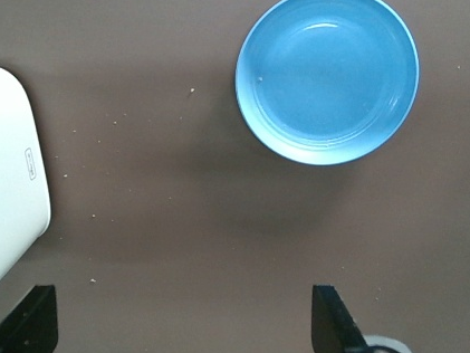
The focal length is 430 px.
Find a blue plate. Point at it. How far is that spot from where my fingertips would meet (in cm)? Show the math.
Where the fingertips would meet: at (186, 293), depth ~ 16.4 cm
Blue plate: at (327, 75), depth ~ 49.0 cm
Forward = object depth - fingertip depth = 49.0 - 16.4 = 32.6 cm
Right of the fingertips ~ 14.0 cm
Down from the fingertips ~ -12.4 cm
Total distance = sqrt(forward**2 + right**2 + down**2) = sqrt(32.6**2 + 14.0**2 + (-12.4)**2) = 37.6 cm
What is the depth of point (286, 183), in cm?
53.9
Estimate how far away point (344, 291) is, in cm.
58.0
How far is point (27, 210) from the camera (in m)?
0.492
